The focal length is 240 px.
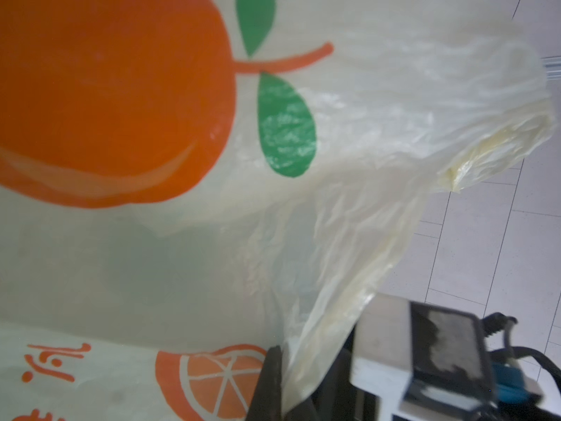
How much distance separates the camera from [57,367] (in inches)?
4.25

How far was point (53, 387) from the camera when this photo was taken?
10.6 centimetres

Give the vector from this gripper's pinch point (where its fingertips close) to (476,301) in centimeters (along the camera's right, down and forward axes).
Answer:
(53.1, 17.8, 53.6)

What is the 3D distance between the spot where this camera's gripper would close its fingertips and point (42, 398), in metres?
0.11

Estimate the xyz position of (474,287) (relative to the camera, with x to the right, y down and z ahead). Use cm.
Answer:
(52.5, 19.7, 63.1)

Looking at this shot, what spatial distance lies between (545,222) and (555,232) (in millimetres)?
28

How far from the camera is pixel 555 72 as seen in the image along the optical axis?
54.4cm

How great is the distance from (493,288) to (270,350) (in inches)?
30.81

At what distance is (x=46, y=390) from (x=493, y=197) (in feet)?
2.76

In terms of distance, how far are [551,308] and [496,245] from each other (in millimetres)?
172

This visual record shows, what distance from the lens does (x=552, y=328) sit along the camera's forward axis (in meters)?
0.56

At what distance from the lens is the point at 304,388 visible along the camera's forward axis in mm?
72

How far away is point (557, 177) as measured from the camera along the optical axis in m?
0.56

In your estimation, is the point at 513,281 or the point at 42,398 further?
the point at 513,281

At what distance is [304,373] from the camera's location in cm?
7.3

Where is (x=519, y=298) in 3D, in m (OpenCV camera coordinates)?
(0.604, 0.207, 0.588)

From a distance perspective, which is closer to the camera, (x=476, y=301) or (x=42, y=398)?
(x=42, y=398)

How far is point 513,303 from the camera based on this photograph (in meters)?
0.59

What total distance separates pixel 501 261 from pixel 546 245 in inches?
3.72

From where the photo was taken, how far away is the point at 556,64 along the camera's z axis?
0.53 m

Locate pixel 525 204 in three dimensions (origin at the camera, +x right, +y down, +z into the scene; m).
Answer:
(0.608, -0.013, 0.585)

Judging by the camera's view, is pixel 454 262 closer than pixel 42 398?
No

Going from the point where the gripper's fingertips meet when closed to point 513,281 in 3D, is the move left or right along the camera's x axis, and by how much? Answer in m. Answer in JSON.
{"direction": "right", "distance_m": 0.594}

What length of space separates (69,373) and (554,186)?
88.6 cm
